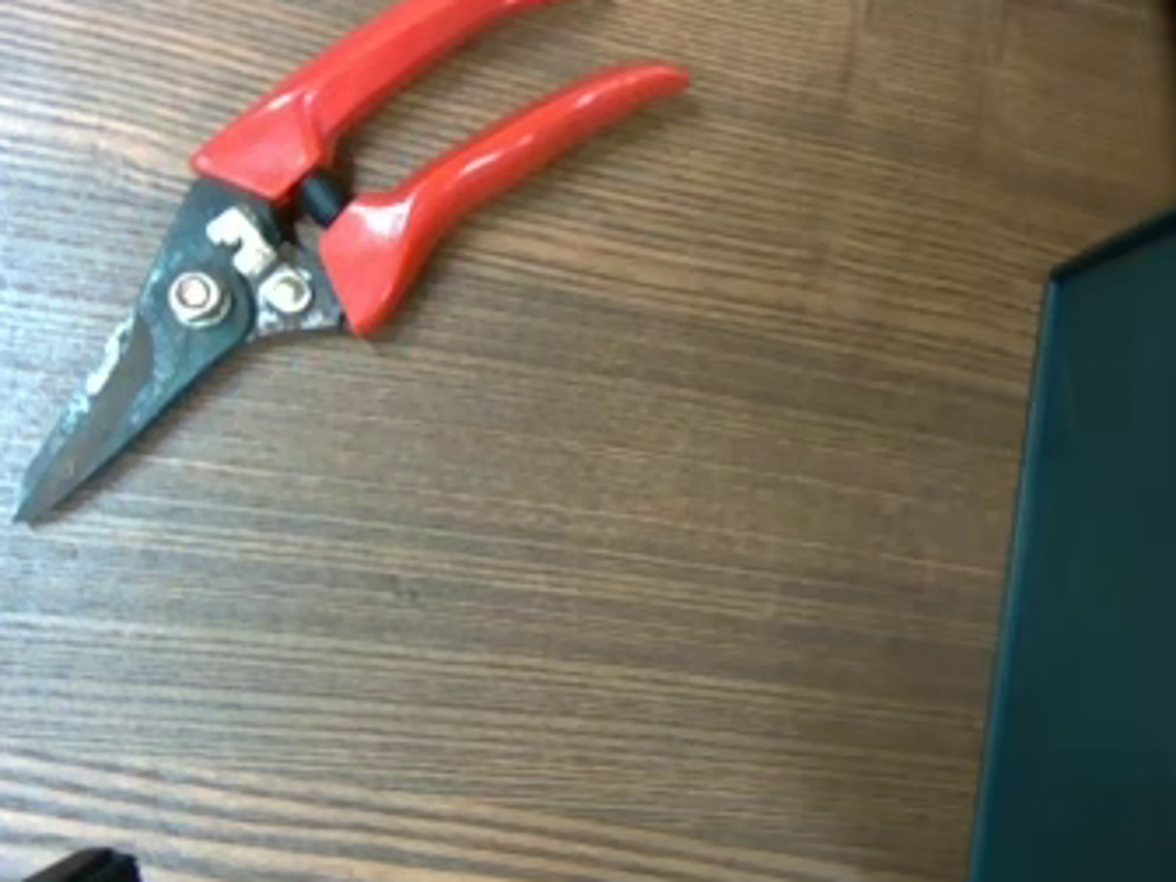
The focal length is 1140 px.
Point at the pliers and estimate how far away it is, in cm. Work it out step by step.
Pixel: (243, 288)
Opposite edges: (224, 127), (378, 327)
Size in pixels = sqrt((378 - 224)^2 + (327 - 127)^2) = 252 px
True size ≈ 5.1 cm
Depth = focal length * true size / size in pixels = 1140 * 5.1 / 252 = 23.1 cm
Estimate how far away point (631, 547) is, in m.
0.263
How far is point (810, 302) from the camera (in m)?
0.276
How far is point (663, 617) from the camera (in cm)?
26.4
